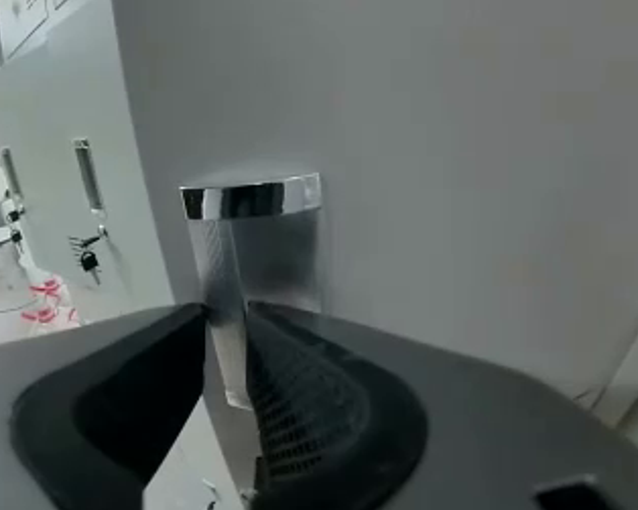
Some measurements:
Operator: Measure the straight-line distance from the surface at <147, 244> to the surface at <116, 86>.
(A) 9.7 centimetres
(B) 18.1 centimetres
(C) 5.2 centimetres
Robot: B
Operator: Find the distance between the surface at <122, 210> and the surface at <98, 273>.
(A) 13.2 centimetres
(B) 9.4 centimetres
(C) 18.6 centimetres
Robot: C
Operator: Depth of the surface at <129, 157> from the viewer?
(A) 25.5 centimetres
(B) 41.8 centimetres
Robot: A
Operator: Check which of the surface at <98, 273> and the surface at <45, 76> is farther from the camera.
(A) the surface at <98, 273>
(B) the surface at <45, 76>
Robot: A
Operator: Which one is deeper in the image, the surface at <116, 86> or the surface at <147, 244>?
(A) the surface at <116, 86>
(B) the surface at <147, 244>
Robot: B
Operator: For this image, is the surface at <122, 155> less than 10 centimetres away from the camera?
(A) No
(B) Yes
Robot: A
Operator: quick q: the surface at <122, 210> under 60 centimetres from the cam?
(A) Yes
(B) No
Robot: A
